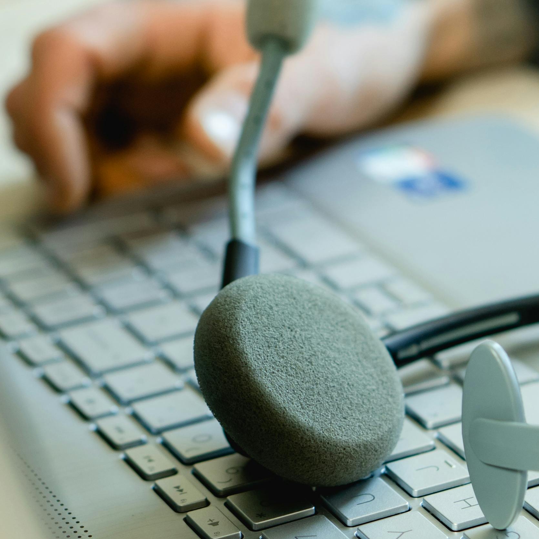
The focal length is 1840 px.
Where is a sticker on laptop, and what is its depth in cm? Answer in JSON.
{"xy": [409, 171], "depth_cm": 55.0}
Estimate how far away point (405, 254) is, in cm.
49.5
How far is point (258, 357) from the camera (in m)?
0.372
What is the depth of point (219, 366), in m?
0.374
